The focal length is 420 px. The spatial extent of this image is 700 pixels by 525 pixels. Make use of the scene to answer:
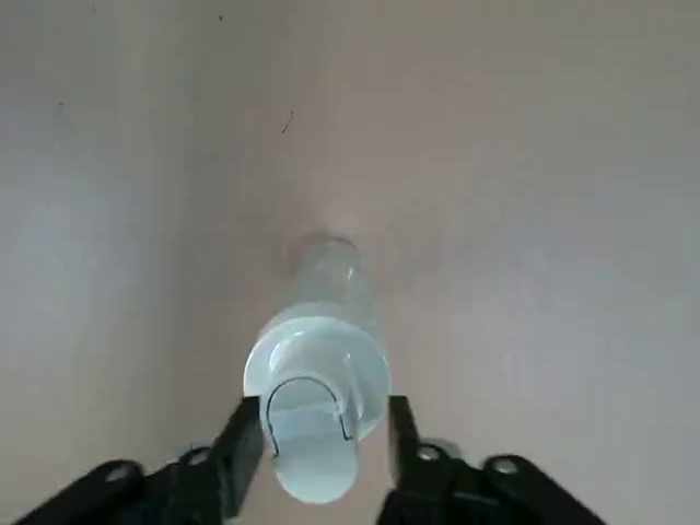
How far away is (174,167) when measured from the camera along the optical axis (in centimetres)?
36.7

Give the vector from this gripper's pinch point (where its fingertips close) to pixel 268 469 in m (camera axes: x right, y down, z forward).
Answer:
(-0.076, 0.154, 0.272)

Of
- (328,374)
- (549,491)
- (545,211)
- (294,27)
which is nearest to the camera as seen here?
(549,491)

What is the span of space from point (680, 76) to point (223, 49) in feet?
1.258

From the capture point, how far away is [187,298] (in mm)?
390

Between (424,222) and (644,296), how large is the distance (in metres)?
0.220

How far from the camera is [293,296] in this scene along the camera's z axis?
226 mm

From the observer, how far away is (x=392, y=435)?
131 mm

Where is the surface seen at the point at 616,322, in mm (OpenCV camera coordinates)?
(250, 55, 397)

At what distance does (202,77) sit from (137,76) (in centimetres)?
5.5

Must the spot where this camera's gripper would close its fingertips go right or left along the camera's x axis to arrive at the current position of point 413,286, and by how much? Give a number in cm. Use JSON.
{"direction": "right", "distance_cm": 6.6}

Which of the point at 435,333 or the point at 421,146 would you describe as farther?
the point at 435,333

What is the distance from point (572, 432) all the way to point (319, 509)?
0.880 ft

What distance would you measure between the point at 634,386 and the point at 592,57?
1.010ft

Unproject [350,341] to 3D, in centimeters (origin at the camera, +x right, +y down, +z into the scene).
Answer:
(0.0, 3.0, 16.7)

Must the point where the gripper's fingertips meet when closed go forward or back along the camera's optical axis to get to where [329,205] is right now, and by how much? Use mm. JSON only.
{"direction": "forward", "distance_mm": 218}

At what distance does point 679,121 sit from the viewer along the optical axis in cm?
36.2

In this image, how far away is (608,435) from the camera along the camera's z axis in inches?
16.54

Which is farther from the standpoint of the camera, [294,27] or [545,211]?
[545,211]

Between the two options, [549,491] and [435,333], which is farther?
[435,333]

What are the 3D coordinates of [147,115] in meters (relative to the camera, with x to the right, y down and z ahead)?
(-0.174, -0.127, 0.358)

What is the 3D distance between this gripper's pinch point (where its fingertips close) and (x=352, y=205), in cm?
24.4

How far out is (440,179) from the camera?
370mm

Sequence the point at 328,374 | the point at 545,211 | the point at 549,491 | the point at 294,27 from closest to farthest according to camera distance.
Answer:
the point at 549,491
the point at 328,374
the point at 294,27
the point at 545,211

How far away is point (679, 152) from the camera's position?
0.366m

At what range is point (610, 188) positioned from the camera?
372 millimetres

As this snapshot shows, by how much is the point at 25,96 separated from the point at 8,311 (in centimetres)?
19.4
